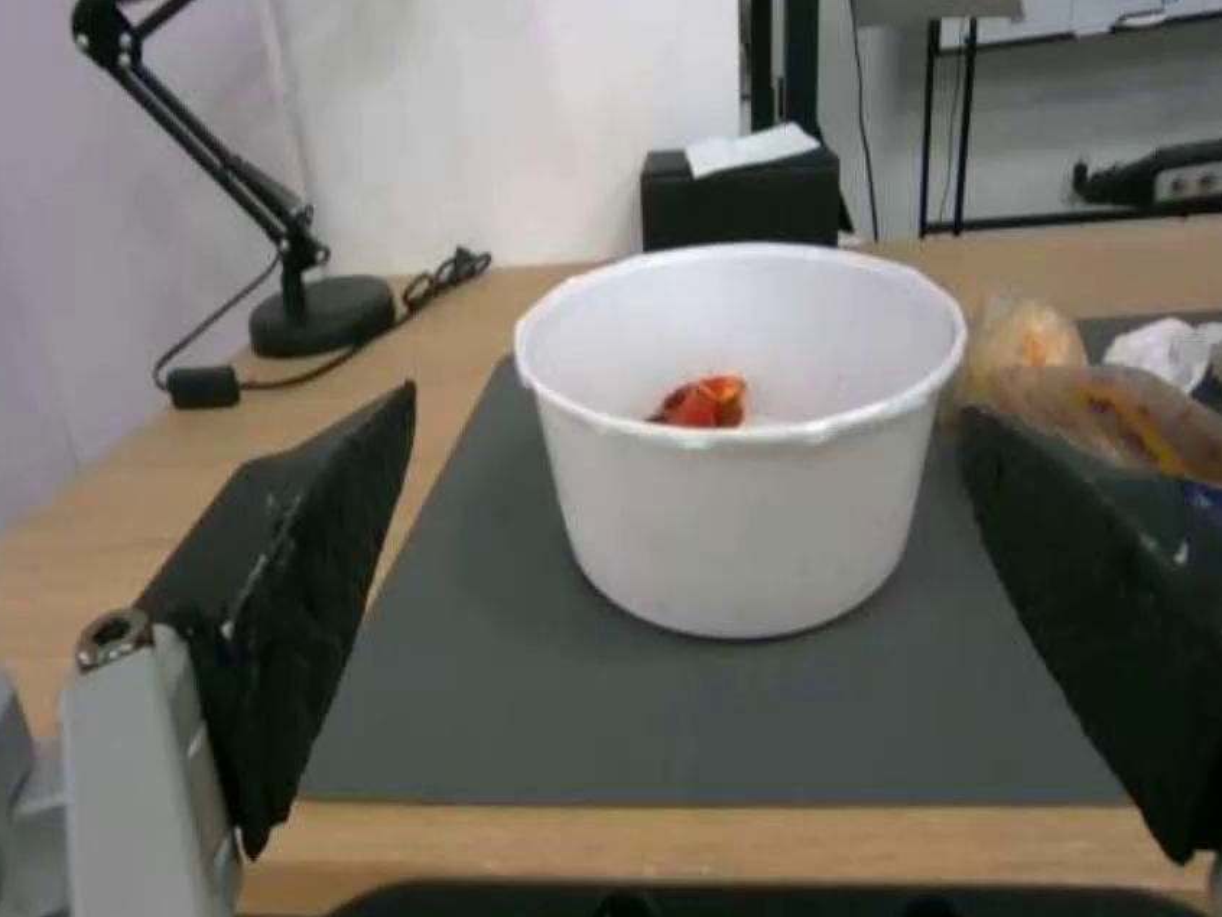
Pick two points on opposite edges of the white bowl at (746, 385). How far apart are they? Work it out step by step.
Actual size: about 21.9 cm
Endpoints: (728, 245), (778, 633)
Size in pixels = sqrt((778 - 728)^2 + (633 - 245)^2) = 391 px
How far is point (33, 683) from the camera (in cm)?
34.8
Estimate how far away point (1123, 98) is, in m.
2.793
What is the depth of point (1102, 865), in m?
0.232
